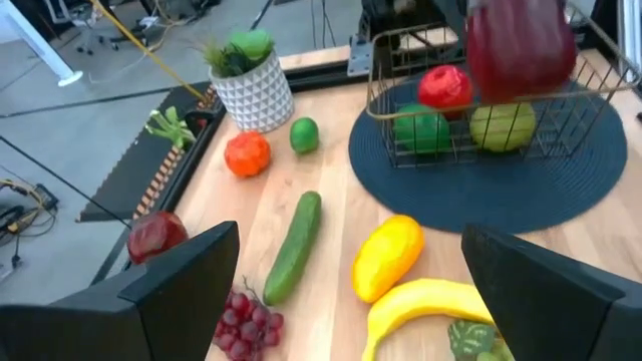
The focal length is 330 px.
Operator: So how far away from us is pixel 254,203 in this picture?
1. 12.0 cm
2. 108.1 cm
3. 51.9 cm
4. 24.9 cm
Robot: 3. 51.9 cm
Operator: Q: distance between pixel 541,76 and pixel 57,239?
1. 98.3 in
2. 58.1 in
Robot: 1. 98.3 in
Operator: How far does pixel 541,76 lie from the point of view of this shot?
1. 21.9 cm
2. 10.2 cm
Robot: 1. 21.9 cm
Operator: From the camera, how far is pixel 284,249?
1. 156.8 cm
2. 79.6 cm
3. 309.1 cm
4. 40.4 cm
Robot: 4. 40.4 cm
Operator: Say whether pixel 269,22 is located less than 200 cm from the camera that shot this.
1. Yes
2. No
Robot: 2. No
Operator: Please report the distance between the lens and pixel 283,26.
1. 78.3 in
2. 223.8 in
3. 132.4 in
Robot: 3. 132.4 in
